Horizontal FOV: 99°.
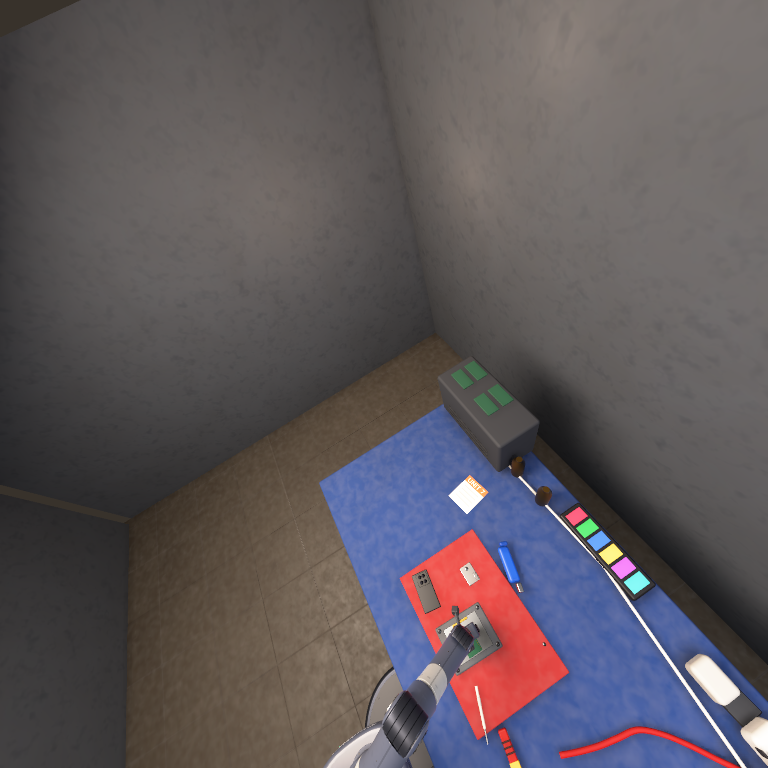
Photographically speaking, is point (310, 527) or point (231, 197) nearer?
point (231, 197)

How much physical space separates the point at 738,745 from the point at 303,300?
2.766 metres

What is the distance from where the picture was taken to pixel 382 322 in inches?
113.83

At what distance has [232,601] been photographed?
94.28 inches

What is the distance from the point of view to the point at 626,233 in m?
1.039

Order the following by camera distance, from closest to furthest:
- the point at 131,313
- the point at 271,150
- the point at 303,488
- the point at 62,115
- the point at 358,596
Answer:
the point at 62,115 < the point at 271,150 < the point at 131,313 < the point at 358,596 < the point at 303,488

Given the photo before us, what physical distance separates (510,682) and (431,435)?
3.428 feet

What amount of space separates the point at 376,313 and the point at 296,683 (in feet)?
8.593

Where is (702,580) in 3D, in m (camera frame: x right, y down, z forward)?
(1.624, 1.002, 1.665)

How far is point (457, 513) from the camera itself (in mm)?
1572

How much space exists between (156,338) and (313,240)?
118.2 centimetres

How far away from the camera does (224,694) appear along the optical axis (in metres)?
2.091

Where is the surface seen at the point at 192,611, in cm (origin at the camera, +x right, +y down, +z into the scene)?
(-142.5, 169.3, 243.1)

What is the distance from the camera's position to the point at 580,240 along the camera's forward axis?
1.205 metres

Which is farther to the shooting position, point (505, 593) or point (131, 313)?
point (131, 313)

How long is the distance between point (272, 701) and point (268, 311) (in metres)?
2.487

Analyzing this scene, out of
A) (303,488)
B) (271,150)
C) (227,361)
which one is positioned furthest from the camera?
(303,488)

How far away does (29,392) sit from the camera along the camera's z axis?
1943 mm

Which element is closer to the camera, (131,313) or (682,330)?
(682,330)

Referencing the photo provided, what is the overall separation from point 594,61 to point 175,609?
3702mm

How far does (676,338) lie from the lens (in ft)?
3.552

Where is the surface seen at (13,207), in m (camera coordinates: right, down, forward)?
(-1.621, -0.772, 1.429)

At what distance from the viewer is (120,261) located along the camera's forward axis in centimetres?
173.1
